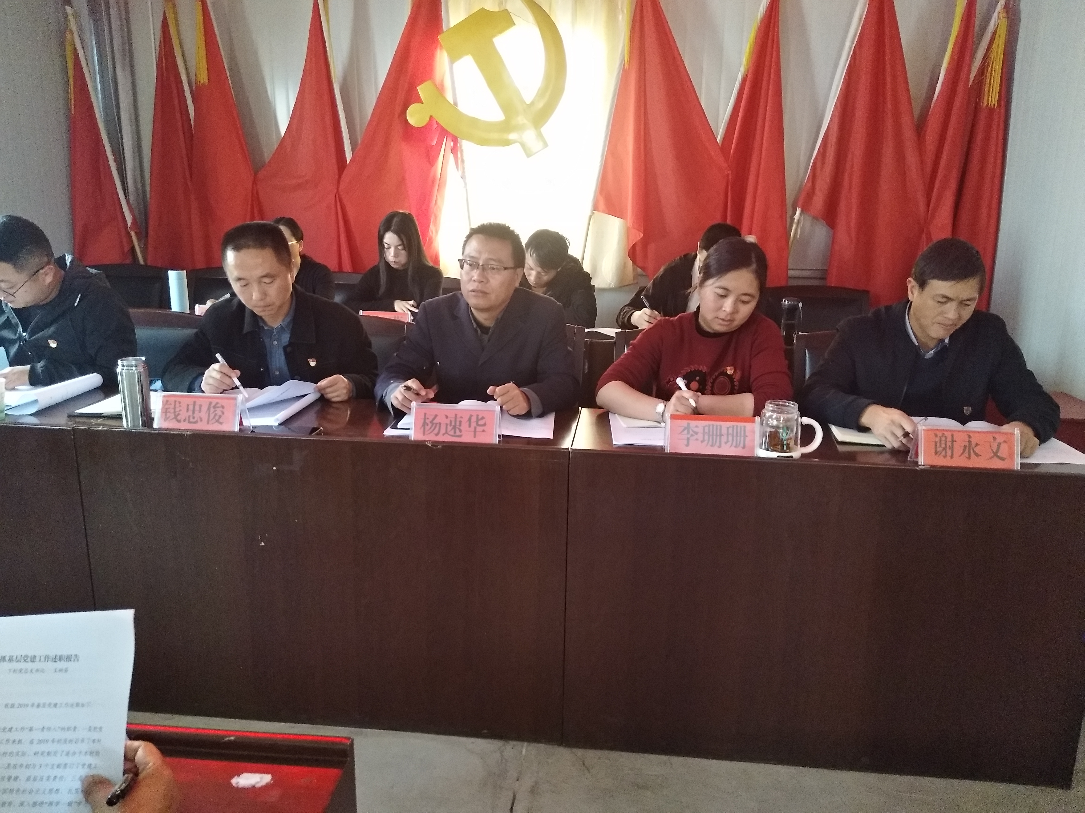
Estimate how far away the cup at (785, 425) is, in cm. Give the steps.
Edge pixels: (756, 429), (822, 429)
Physical size ~ 14.7 cm
Apparent size = 822 - 756 = 66 px
Focal length ~ 810 px
Depth = focal length * physical size / apparent size = 810 * 14.7 / 66 = 180.4 cm
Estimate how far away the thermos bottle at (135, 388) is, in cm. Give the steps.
Edge pixels: (131, 357), (138, 428)
Physical size ~ 17.3 cm
Apparent size = sqrt((138 - 131)**2 + (428 - 357)**2) = 71 px
Depth = focal length * physical size / apparent size = 810 * 17.3 / 71 = 197.4 cm
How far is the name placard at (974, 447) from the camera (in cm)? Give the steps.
Edge pixels: (918, 445), (1020, 449)
Physical size ~ 21.8 cm
Apparent size = sqrt((1020 - 918)**2 + (449 - 445)**2) = 102 px
Depth = focal length * physical size / apparent size = 810 * 21.8 / 102 = 173.1 cm
